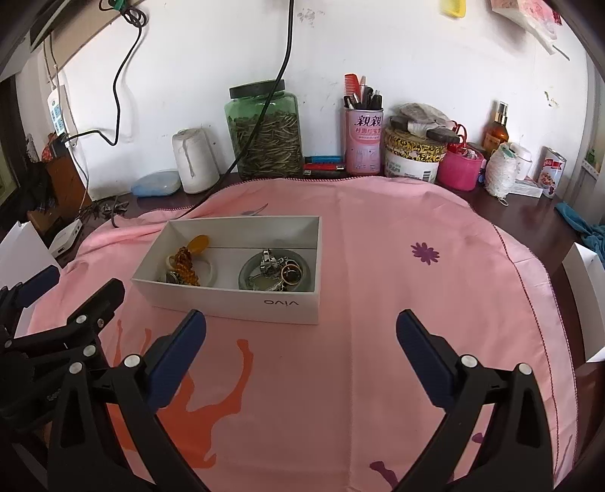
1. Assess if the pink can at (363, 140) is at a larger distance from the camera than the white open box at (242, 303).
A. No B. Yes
B.
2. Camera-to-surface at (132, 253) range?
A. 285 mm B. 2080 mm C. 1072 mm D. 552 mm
A.
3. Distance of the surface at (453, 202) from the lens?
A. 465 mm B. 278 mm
B.
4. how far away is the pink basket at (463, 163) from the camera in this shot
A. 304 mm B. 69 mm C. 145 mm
A.
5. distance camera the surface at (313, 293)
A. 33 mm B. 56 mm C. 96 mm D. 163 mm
D.
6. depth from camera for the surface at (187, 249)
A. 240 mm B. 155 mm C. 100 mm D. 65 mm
A.
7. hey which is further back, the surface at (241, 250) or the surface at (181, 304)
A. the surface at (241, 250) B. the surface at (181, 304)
A.
